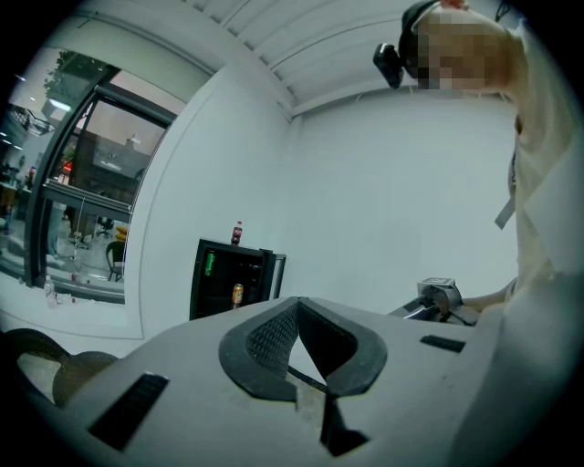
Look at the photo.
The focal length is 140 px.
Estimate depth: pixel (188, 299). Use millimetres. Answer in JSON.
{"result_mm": 734}
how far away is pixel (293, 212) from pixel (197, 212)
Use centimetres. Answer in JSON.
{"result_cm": 74.0}
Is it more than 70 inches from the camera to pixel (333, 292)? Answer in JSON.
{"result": false}
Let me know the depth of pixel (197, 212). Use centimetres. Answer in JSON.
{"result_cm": 78.3}
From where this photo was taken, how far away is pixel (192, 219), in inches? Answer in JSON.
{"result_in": 29.9}
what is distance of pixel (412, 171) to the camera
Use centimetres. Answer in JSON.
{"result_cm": 73.6}
